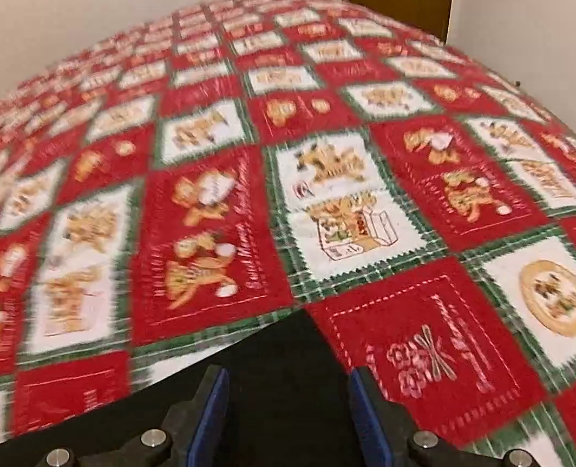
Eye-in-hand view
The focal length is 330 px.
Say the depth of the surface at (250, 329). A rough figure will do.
168 millimeters.

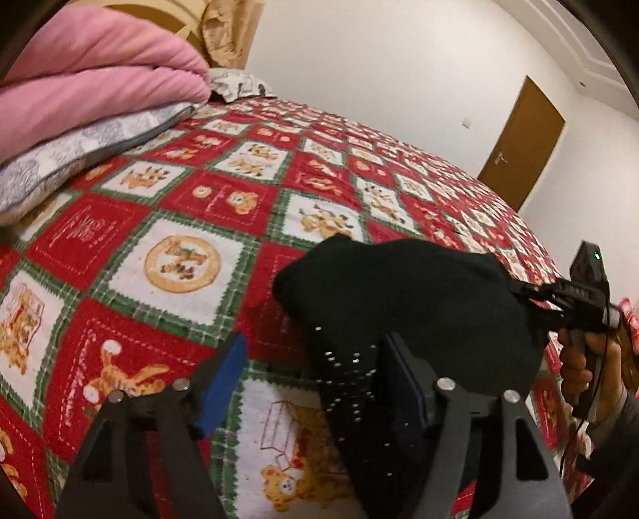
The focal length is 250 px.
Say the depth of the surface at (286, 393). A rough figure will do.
110 millimeters.

